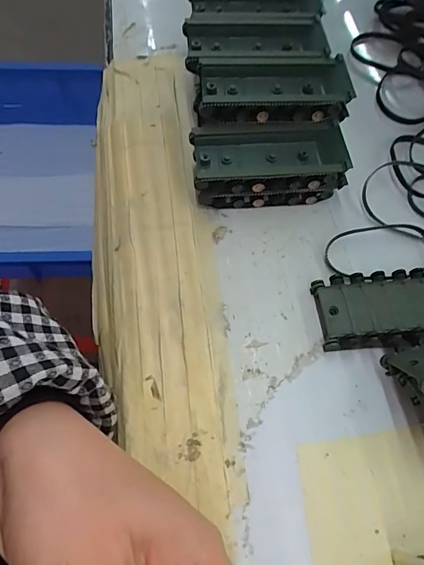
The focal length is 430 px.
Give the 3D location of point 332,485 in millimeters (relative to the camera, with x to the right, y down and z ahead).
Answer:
(61, 103, 218)

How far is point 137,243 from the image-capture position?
27.0 centimetres

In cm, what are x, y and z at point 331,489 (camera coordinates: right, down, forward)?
(6.1, 10.5, 21.7)

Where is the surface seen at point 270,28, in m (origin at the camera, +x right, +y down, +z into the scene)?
(0.043, -0.187, 0.314)

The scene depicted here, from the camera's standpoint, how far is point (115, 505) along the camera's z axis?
0.478ft

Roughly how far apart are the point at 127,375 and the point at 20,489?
0.305 ft

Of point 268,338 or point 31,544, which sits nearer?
point 31,544

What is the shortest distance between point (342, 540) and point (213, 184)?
0.678ft

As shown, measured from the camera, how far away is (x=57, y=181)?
0.654 m

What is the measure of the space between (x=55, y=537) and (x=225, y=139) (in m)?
0.238

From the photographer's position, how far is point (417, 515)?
213 millimetres

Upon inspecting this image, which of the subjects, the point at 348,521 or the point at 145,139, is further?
the point at 145,139

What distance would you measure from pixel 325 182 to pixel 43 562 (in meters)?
0.245

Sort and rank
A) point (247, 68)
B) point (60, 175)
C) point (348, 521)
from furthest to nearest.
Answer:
point (60, 175) > point (247, 68) > point (348, 521)

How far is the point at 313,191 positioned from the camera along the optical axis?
29.0 centimetres

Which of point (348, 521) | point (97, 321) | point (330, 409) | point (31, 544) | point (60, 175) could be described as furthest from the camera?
point (60, 175)

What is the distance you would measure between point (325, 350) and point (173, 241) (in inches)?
4.47

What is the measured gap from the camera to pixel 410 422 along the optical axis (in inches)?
9.22

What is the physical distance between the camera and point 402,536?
0.684 feet

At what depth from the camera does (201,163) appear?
10.92 inches

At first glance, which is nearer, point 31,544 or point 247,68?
point 31,544

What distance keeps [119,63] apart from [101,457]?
12.43 inches

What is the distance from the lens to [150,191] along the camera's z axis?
0.947 feet
